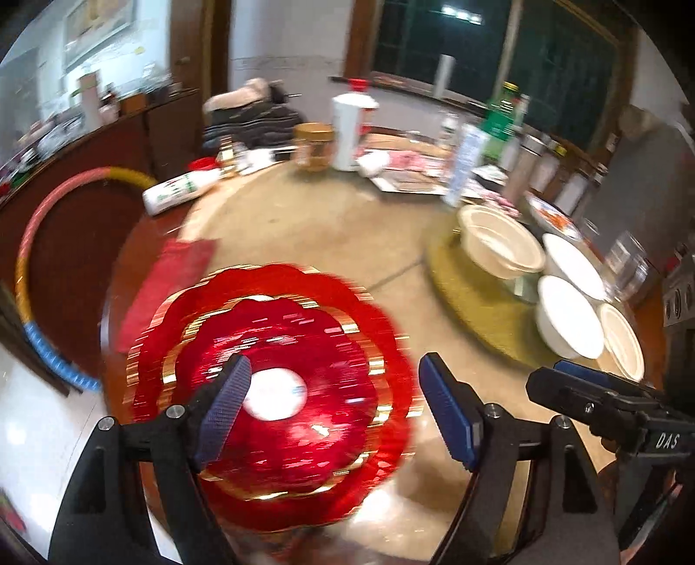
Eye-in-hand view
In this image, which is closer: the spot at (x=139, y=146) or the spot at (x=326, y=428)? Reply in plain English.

The spot at (x=326, y=428) is the nearer one.

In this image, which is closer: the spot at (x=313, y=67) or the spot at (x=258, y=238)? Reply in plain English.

The spot at (x=258, y=238) is the nearer one.

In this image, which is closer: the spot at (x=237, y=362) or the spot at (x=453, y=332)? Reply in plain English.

The spot at (x=237, y=362) is the nearer one.

